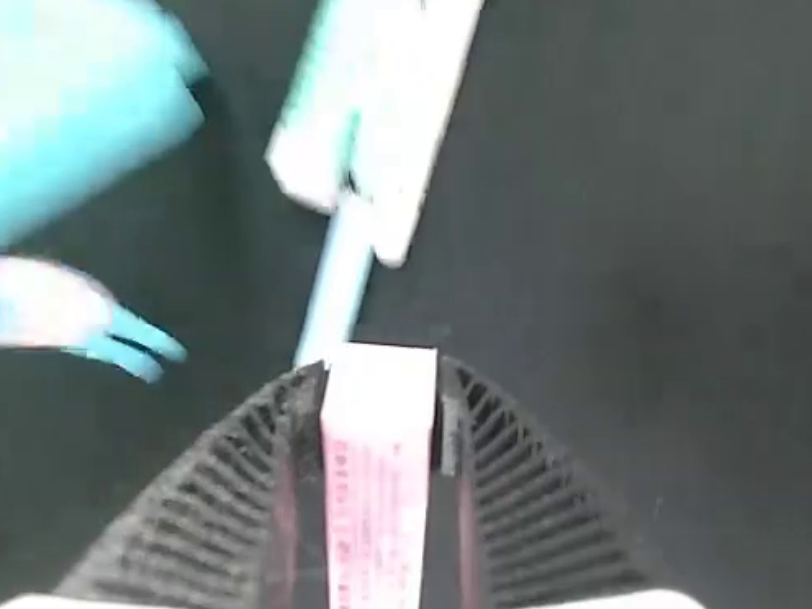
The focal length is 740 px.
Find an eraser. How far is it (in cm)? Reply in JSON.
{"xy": [375, 503], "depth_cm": 12.7}
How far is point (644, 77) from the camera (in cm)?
27.2
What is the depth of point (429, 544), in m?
0.256
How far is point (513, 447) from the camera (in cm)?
10.9
